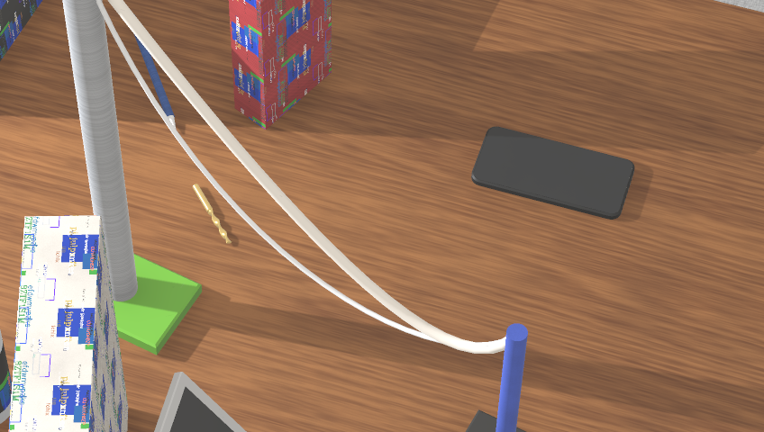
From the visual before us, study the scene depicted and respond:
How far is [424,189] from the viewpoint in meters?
2.105

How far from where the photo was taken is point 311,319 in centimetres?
201.9

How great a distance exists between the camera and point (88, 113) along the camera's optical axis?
1.799m

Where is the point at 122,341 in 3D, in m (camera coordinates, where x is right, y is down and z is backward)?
(-0.225, 0.109, -2.003)

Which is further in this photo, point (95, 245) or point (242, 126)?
point (242, 126)

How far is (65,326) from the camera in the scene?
1678mm

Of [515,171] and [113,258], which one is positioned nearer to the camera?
[113,258]

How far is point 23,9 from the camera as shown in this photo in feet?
7.209

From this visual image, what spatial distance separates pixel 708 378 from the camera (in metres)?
1.989

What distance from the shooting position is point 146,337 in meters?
1.988

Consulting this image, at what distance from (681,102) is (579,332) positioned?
0.283 m

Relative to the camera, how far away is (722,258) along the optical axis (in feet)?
6.773

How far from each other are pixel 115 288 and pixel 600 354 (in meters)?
0.424

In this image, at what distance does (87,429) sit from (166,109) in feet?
1.892

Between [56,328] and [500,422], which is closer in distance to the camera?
[56,328]

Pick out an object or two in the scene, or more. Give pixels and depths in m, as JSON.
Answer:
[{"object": "phone", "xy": [553, 172], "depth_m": 2.109}]

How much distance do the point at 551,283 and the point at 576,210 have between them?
0.084 meters

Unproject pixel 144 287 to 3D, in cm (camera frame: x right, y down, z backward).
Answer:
(-20.8, 6.3, -201.8)
